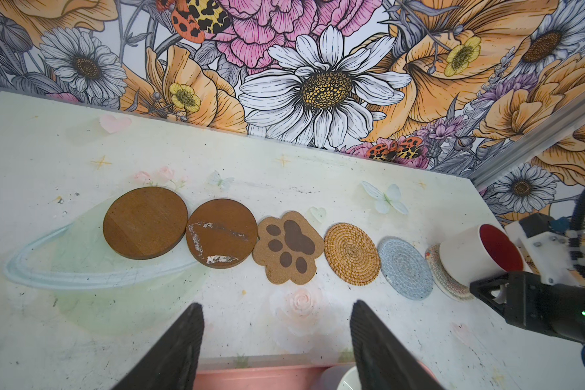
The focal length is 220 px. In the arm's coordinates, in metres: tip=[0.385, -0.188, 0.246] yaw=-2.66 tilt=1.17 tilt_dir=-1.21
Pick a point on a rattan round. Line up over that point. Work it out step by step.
Rattan round: pixel (351, 253)
Going straight down, the gripper lands at: (224, 363)
Error right in the image ≈ 0.200 m
Error up in the image ≈ 0.148 m
Image right, in the arm's axes = (cos(yaw), sin(yaw)) = (cos(-2.66), sin(-2.66)) = (-0.886, -0.463)
Image up, in the arm's axes = (-sin(yaw), cos(yaw)) = (0.463, -0.886)
Move = error right × image right + error up × image up = 0.200 × (-0.886, -0.463) + 0.148 × (0.463, -0.886) = (-0.109, -0.224) m
New position = tip + move = (0.385, -0.188) + (-0.109, -0.224) = (0.276, -0.412) m
Length of the move = √((-0.109)² + (-0.224)²) = 0.249 m
Lined up already (within 0.02 m)? 0.249 ≥ 0.02, so no
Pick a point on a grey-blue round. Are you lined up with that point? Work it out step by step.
Grey-blue round: pixel (407, 268)
Going straight down, the gripper lands at: (224, 363)
Error right in the image ≈ 0.311 m
Error up in the image ≈ 0.132 m
Image right, in the arm's axes = (cos(yaw), sin(yaw)) = (cos(-2.66), sin(-2.66)) = (-0.886, -0.463)
Image up, in the arm's axes = (-sin(yaw), cos(yaw)) = (0.463, -0.886)
Move = error right × image right + error up × image up = 0.311 × (-0.886, -0.463) + 0.132 × (0.463, -0.886) = (-0.214, -0.261) m
New position = tip + move = (0.385, -0.188) + (-0.214, -0.261) = (0.171, -0.449) m
Length of the move = √((-0.214)² + (-0.261)²) = 0.338 m
Lined up (within 0.02 m)? 0.338 ≥ 0.02, so no
